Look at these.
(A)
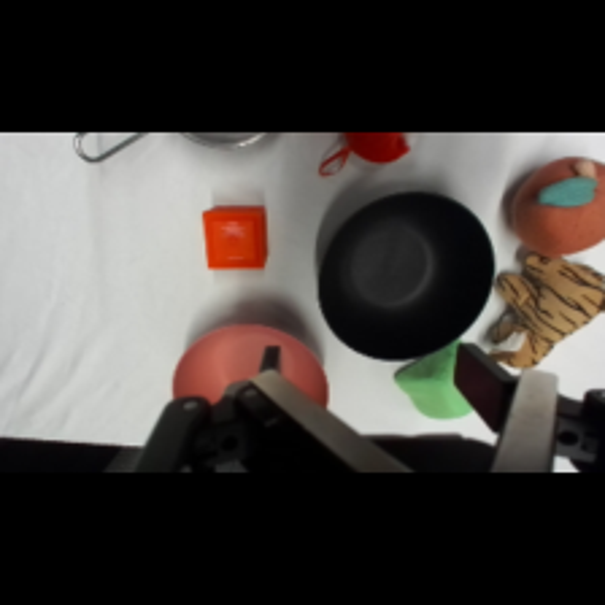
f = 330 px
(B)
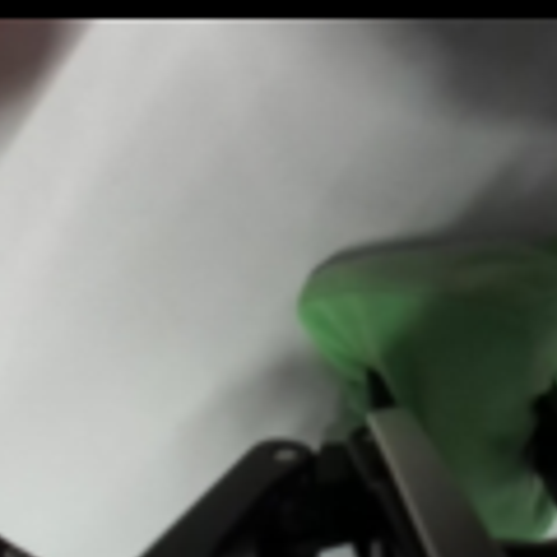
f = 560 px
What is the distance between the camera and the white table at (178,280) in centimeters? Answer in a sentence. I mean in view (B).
The white table at (178,280) has a depth from the camera of 17.3cm.
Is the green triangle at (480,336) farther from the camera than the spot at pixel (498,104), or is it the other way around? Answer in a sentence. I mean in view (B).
Of the green triangle at (480,336) and the spot at pixel (498,104), the camera is farther from the spot at pixel (498,104).
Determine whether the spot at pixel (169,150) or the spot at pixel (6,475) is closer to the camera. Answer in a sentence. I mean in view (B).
The nearer to the camera, of the spot at pixel (169,150) and the spot at pixel (6,475), is the spot at pixel (169,150).
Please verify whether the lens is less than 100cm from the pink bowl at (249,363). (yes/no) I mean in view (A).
yes
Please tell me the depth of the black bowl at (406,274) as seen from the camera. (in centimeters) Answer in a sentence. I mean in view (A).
In camera coordinates, the black bowl at (406,274) has a depth of 38.5cm.
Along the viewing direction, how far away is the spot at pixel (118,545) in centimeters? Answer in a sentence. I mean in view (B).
The range from the camera to the spot at pixel (118,545) is 19.4cm.
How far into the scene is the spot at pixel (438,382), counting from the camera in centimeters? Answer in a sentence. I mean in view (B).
Along the camera's viewing axis, the spot at pixel (438,382) is 12.9cm out.
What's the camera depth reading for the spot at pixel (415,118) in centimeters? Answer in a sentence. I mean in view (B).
The spot at pixel (415,118) appears at a camera distance of 15.8cm.
